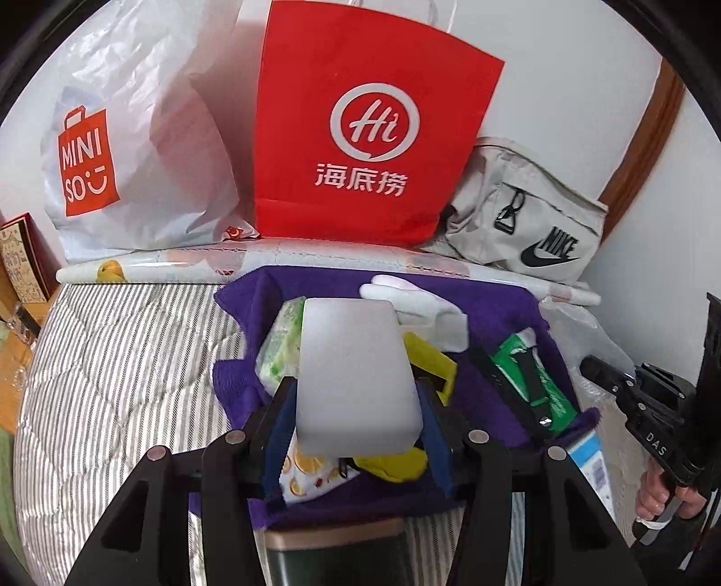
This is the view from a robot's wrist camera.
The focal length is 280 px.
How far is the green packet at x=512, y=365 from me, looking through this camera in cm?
Approx. 26.1cm

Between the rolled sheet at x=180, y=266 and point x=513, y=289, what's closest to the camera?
The rolled sheet at x=180, y=266

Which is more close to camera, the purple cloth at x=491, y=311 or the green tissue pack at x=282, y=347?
The green tissue pack

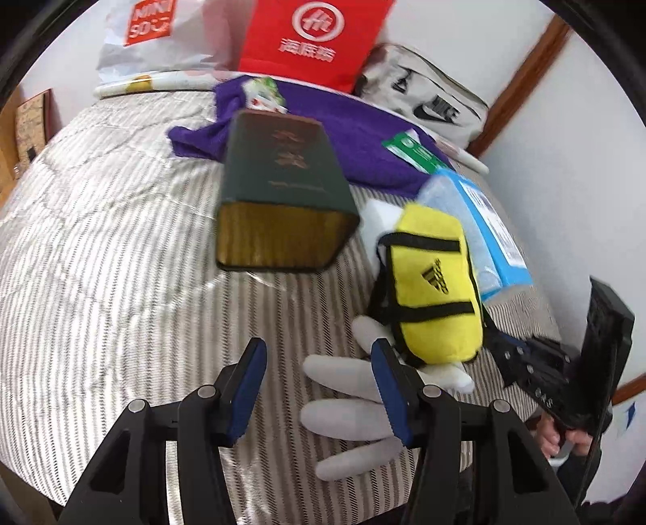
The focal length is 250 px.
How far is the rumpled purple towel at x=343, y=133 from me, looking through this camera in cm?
Approx. 30.8cm

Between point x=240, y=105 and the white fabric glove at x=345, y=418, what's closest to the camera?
The white fabric glove at x=345, y=418

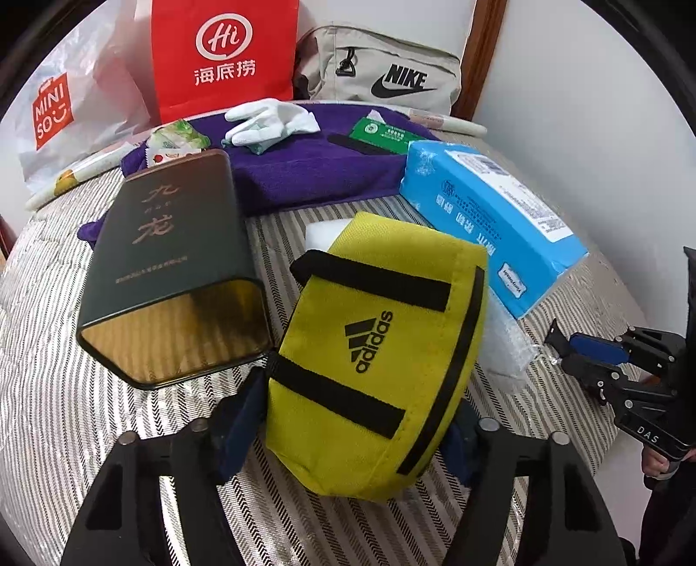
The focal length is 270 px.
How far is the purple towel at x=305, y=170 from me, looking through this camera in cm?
Approx. 18.2cm

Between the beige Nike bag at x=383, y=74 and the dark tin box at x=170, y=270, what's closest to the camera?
The dark tin box

